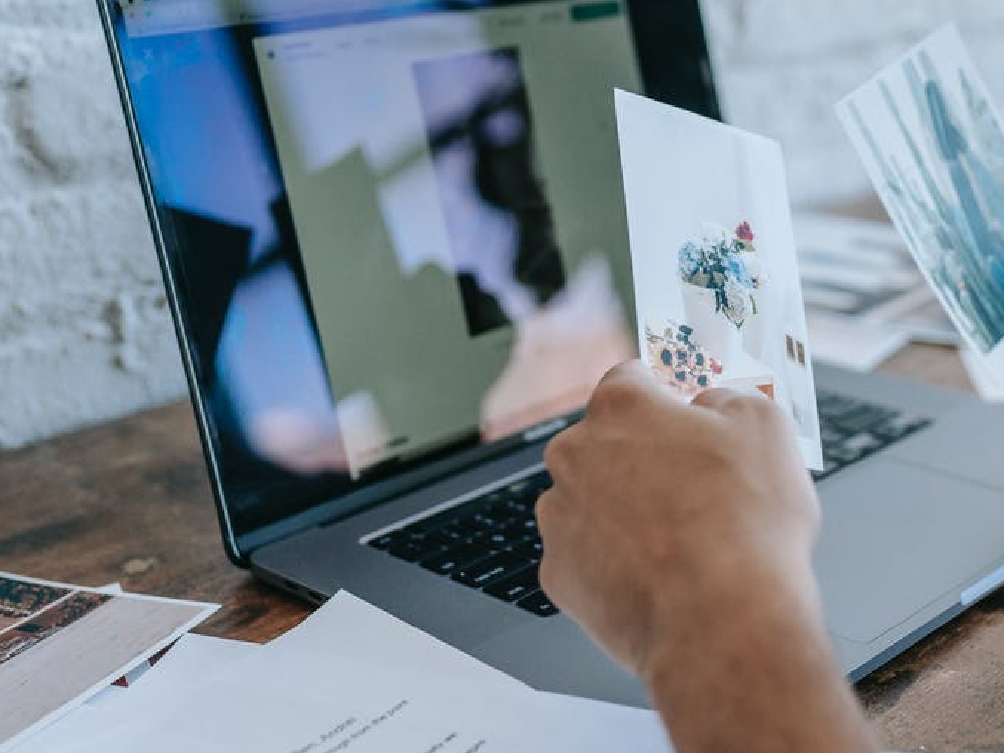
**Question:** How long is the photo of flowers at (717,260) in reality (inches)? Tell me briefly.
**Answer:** Around 5.1 inches long.

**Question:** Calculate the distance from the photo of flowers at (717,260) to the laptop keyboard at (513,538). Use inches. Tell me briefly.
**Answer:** My estimate is 5.5 inches.

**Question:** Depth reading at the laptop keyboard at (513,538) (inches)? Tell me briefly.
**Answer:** The laptop keyboard at (513,538) sits about 23.9 inches away.

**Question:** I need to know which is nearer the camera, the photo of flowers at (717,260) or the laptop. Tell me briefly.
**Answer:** The photo of flowers is closer to the camera.

